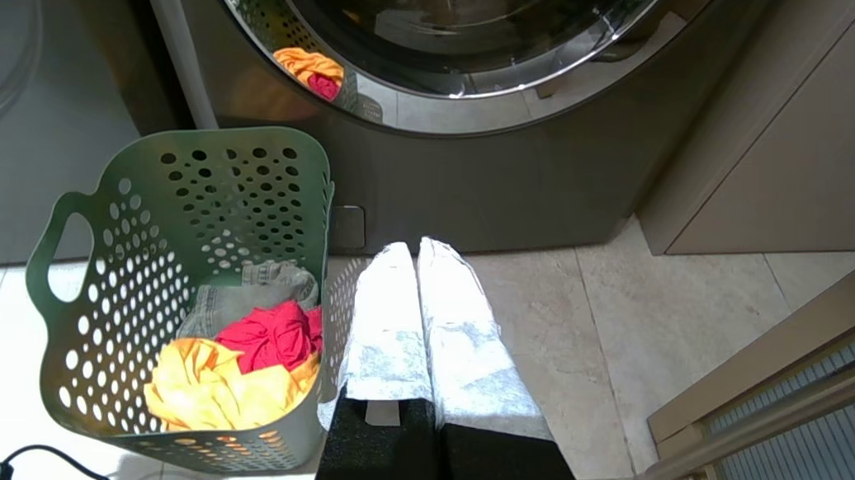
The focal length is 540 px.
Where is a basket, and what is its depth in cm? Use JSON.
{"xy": [209, 202], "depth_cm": 76.8}
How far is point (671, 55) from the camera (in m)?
0.608
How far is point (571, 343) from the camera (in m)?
0.863
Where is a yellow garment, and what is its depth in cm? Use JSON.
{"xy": [304, 64], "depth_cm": 59.2}
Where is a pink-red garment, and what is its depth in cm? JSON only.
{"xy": [275, 334], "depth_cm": 72.0}
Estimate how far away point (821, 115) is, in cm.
66.6
